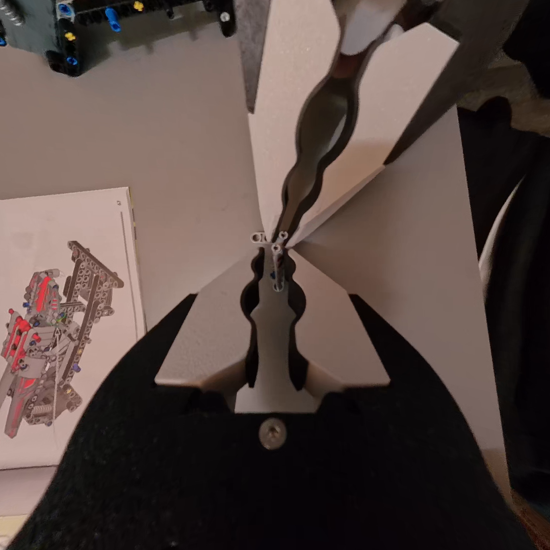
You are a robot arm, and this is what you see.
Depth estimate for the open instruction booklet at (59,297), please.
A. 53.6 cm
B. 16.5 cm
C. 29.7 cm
B
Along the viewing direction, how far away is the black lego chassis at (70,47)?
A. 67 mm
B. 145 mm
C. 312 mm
B
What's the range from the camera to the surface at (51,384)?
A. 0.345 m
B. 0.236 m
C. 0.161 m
C
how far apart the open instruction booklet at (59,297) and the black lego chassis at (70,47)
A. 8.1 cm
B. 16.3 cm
B
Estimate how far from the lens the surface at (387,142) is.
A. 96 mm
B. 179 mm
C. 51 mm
A
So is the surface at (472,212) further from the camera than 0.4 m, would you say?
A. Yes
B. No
B
